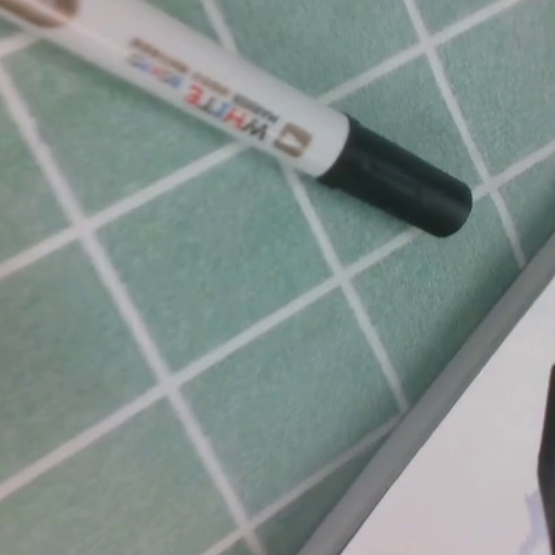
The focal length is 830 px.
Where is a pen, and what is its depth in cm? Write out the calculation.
Location: (182, 100)
Opposite edges: (152, 93), (187, 26)
Size in the image = sqrt((187 - 152)^2 + (93 - 26)^2) = 76 px
Real size ≈ 1.6 cm
Depth = focal length * real size / size in the image = 830 * 1.6 / 76 = 17.5 cm
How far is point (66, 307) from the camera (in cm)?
17.5
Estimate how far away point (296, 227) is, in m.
0.20
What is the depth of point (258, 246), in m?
0.19
